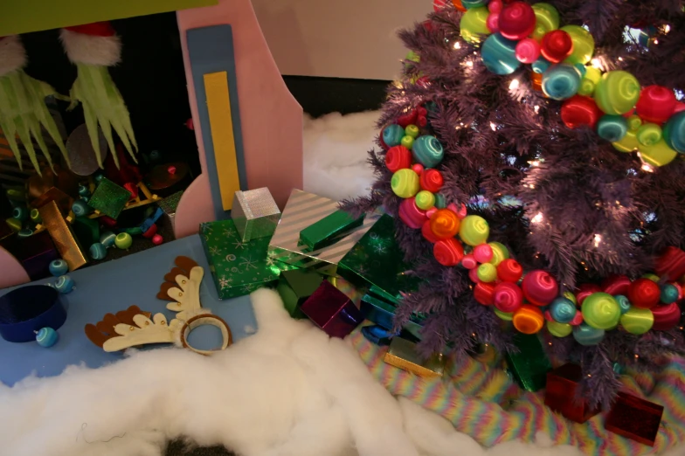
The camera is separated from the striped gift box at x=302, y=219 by 8 ft.
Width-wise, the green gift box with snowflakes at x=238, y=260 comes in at 1 ft.
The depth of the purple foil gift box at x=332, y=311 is 7 ft.
